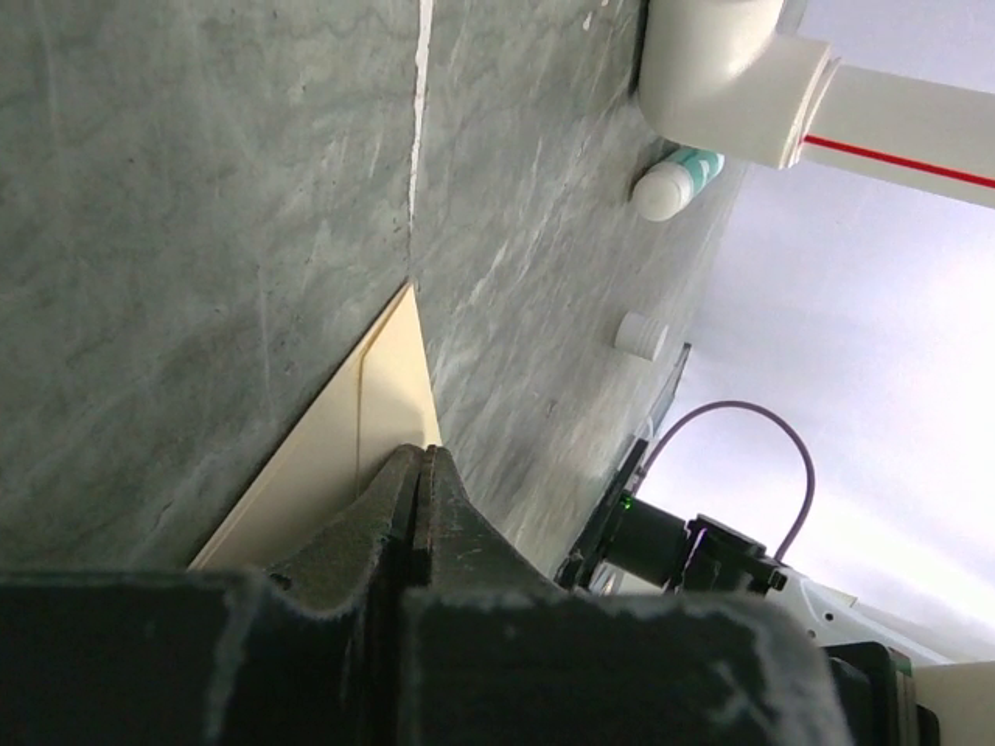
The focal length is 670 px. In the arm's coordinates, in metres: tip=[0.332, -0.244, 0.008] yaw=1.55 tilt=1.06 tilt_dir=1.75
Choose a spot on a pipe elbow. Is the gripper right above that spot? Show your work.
Pipe elbow: at (736, 78)
Where the gripper would land: (405, 449)
Offset right in the picture ≈ 0.114 m
Offset up in the picture ≈ 0.056 m
Picture right, in the arm's axes = (cos(yaw), sin(yaw)) = (cos(1.55), sin(1.55)) = (0.021, 1.000)
Picture up, in the arm's axes = (-sin(yaw), cos(yaw)) = (-1.000, 0.021)
Move = offset right × picture right + offset up × picture up = 0.114 × (0.021, 1.000) + 0.056 × (-1.000, 0.021) = (-0.054, 0.115) m
Goal = tip + move = (0.332, -0.244) + (-0.054, 0.115) = (0.278, -0.129) m
Length of the move = √((-0.054)² + 0.115²) = 0.127 m
Lined up (within 0.02 m)? 0.127 ≥ 0.02, so no
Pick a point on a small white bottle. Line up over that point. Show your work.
Small white bottle: at (675, 179)
Where the gripper would land: (405, 449)
Offset right in the picture ≈ 0.152 m
Offset up in the picture ≈ 0.009 m
Picture right, in the arm's axes = (cos(yaw), sin(yaw)) = (cos(1.55), sin(1.55)) = (0.021, 1.000)
Picture up, in the arm's axes = (-sin(yaw), cos(yaw)) = (-1.000, 0.021)
Move = offset right × picture right + offset up × picture up = 0.152 × (0.021, 1.000) + 0.009 × (-1.000, 0.021) = (-0.006, 0.152) m
Goal = tip + move = (0.332, -0.244) + (-0.006, 0.152) = (0.326, -0.092) m
Length of the move = √((-0.006)² + 0.152²) = 0.152 m
Lined up already (within 0.02 m)? 0.152 ≥ 0.02, so no
